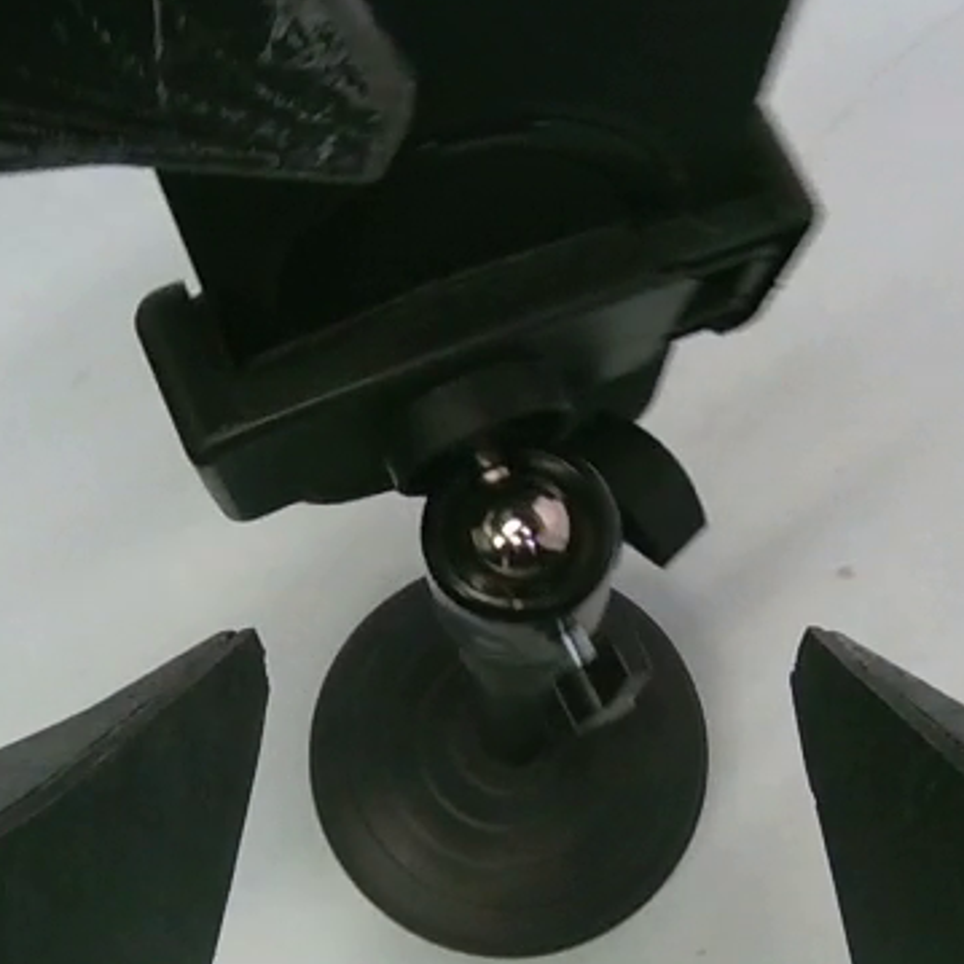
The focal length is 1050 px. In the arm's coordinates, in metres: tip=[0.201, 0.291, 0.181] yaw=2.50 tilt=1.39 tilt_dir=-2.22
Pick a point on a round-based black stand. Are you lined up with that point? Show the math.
Round-based black stand: at (495, 836)
Spot straight below the gripper: (527, 652)
Error right in the image ≈ -0.010 m
Error up in the image ≈ 0.010 m (measured in the arm's xy plane; from this camera angle, the point appears below the landing spot)
Image right, in the arm's axes = (cos(yaw), sin(yaw)) = (cos(2.50), sin(2.50)) = (-0.801, 0.598)
Image up, in the arm's axes = (-sin(yaw), cos(yaw)) = (-0.598, -0.801)
Move = error right * image right + error up * image up = -0.010 * (-0.801, 0.598) + 0.010 * (-0.598, -0.801) = (0.002, -0.014) m
Goal = tip + move = (0.201, 0.291) + (0.002, -0.014) = (0.203, 0.277) m
Distance to move = sqrt(0.002^2 + (-0.014)^2) = 0.014 m
Lined up (within 0.02 m)? 0.014 < 0.02, so yes
